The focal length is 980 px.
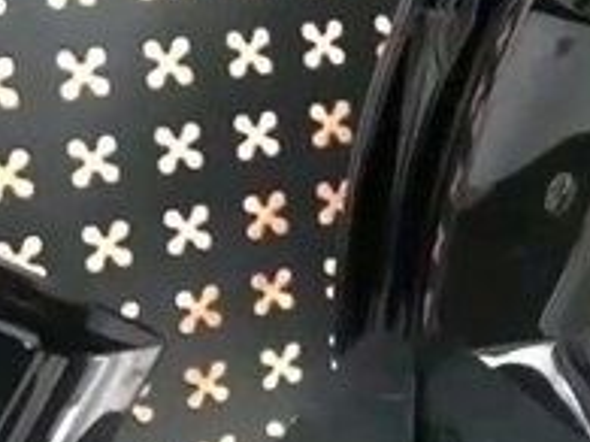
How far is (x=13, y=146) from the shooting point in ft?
0.40

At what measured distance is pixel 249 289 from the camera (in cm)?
13.8

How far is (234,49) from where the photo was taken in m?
0.13

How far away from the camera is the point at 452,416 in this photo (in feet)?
0.28

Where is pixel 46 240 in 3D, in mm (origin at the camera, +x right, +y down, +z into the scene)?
(-31, 2, 126)

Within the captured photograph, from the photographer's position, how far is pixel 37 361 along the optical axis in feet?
0.40

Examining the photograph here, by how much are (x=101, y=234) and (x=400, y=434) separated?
0.06 m

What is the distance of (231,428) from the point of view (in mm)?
141

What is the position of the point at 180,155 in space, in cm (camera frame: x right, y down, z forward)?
(-1.5, -0.9, 13.1)

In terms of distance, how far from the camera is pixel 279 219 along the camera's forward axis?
5.44 inches

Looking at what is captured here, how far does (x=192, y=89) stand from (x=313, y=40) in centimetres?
1.9

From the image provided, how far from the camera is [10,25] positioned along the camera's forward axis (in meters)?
0.12

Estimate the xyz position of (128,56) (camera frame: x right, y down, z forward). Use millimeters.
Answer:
(-21, -21, 125)

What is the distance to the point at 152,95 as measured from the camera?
12.8 centimetres
